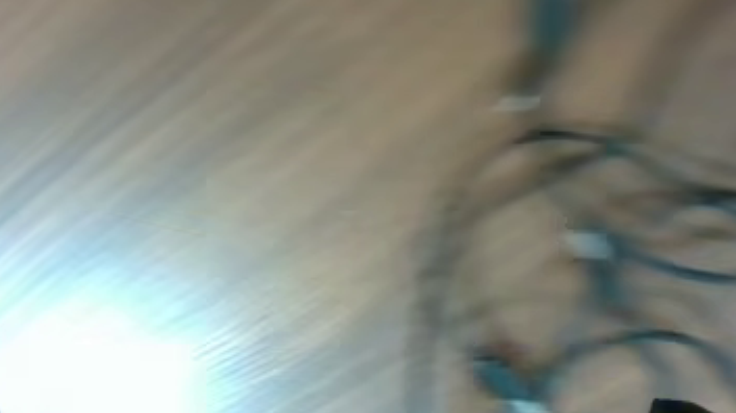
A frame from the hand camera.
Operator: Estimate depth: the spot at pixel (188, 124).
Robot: ~33.0 centimetres
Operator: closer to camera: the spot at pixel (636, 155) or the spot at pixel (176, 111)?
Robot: The spot at pixel (636, 155)
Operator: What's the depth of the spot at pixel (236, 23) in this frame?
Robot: ~31.9 centimetres
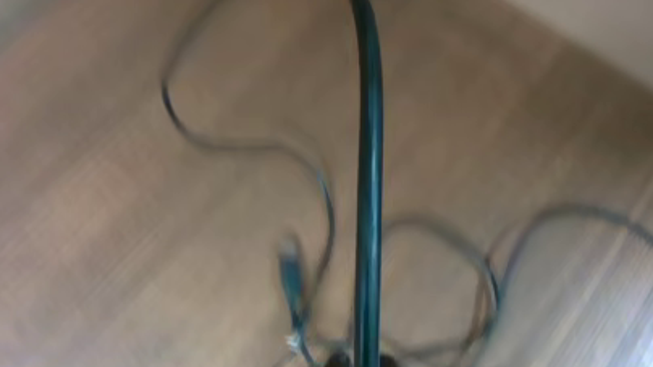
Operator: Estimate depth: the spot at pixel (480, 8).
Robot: ~44.9 centimetres
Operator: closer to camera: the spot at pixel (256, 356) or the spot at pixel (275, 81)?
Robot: The spot at pixel (256, 356)
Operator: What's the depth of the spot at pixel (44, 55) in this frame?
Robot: ~47.3 centimetres
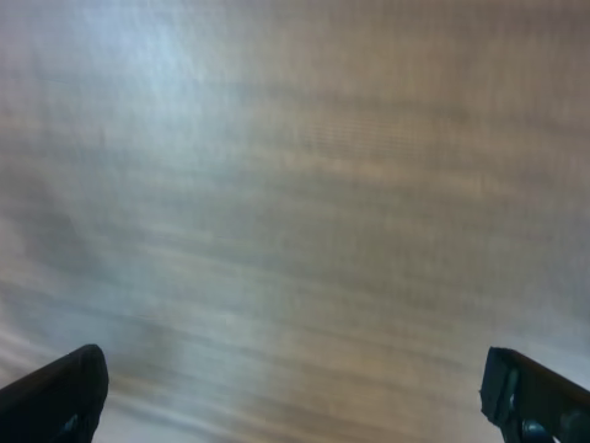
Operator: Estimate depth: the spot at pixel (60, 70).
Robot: ~33.5 centimetres
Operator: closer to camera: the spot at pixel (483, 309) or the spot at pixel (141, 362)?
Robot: The spot at pixel (483, 309)
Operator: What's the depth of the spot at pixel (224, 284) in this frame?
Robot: ~33.7 centimetres
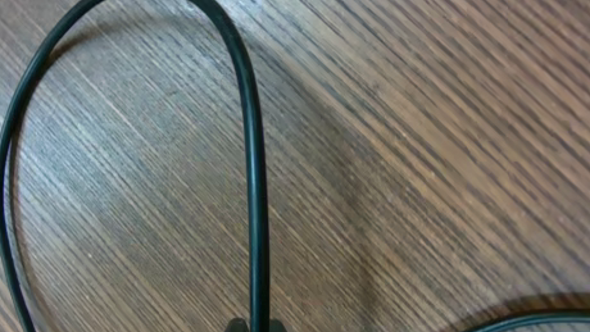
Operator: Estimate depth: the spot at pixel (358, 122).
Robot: ~11.3 centimetres
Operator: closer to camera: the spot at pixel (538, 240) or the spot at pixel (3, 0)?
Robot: The spot at pixel (538, 240)
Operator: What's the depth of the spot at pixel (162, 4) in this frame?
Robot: ~12.3 centimetres
